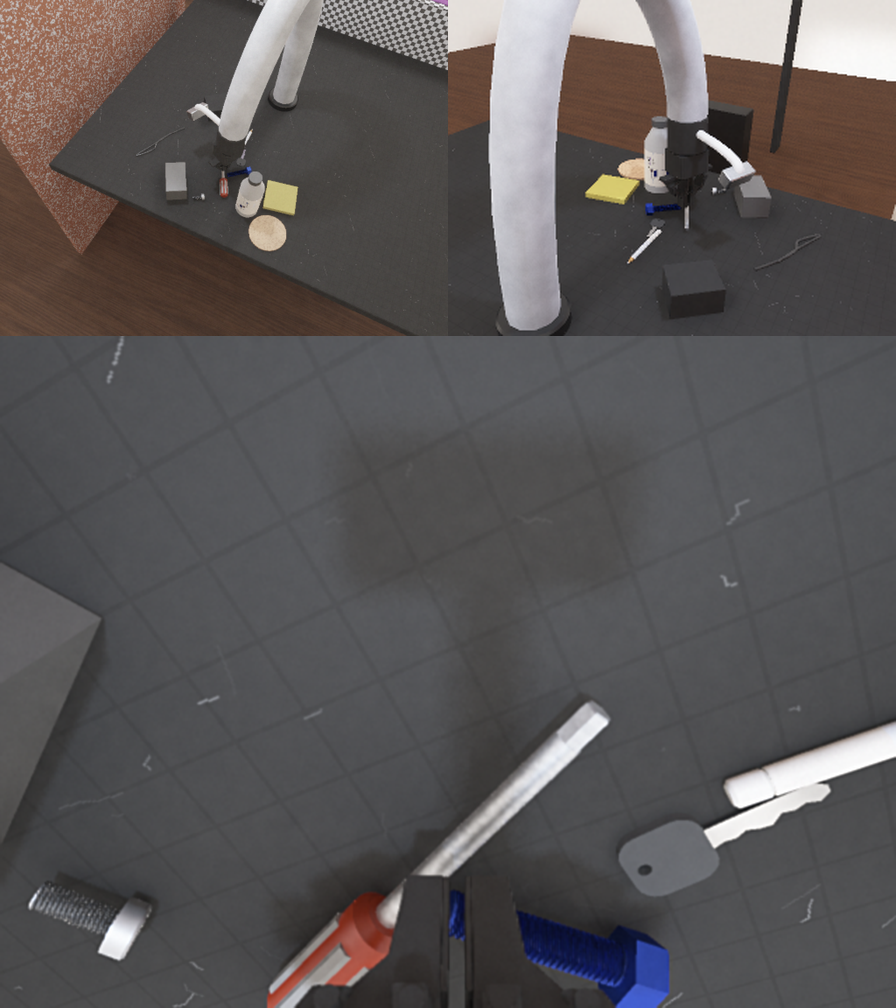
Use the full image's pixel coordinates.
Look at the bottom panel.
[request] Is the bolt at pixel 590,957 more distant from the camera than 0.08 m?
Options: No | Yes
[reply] Yes
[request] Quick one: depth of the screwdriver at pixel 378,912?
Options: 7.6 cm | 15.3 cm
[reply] 15.3 cm
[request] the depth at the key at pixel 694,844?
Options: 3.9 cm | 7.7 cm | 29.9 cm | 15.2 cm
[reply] 15.2 cm
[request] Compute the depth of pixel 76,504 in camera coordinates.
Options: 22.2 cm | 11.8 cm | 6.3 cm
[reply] 11.8 cm
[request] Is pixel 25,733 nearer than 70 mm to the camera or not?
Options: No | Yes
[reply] No
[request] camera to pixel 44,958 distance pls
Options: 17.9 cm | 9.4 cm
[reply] 17.9 cm
